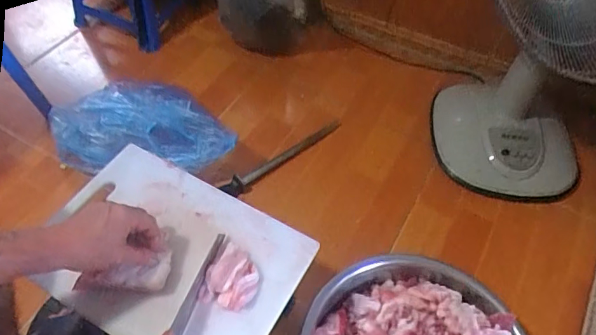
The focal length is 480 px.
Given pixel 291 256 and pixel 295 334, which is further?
pixel 295 334

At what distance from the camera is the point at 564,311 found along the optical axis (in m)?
0.986

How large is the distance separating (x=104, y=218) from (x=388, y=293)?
0.505 meters

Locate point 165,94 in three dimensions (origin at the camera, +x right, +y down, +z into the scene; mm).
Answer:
(-284, -156, 1034)

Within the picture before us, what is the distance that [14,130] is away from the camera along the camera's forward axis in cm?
107.6

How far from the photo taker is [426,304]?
0.802 m

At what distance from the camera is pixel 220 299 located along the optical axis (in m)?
0.609

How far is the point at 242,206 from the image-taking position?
0.707 m

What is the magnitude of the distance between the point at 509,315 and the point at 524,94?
0.518 m

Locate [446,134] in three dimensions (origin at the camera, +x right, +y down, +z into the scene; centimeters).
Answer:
(36.0, -8.1, 117.4)

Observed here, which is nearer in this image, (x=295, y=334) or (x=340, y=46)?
(x=295, y=334)

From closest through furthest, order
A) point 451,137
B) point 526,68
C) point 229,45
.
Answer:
point 526,68
point 451,137
point 229,45

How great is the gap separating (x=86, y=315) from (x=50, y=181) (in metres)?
0.540

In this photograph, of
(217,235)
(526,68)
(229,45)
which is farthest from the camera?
(229,45)

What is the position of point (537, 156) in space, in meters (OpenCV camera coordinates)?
(0.523, -0.024, 1.056)

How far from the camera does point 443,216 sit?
1.075 m

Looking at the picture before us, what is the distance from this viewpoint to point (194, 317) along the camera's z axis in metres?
0.597

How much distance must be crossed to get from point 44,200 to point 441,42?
1.019 meters

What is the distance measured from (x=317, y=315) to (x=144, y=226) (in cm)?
33.1

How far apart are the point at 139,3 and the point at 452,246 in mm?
910

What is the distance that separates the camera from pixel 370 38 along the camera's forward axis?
4.266ft

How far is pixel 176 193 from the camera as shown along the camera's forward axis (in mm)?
703
